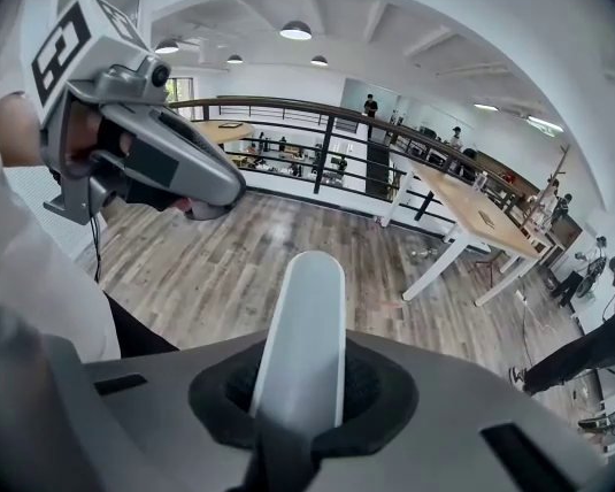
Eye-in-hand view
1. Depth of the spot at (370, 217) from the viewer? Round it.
1.9m
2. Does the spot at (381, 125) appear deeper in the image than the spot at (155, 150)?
yes
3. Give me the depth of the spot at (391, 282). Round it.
1.3m
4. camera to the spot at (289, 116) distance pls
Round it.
5.5m
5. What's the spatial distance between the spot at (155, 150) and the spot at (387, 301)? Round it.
1.4m
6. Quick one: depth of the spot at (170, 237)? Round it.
1.3m
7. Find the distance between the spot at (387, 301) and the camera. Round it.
1.2m
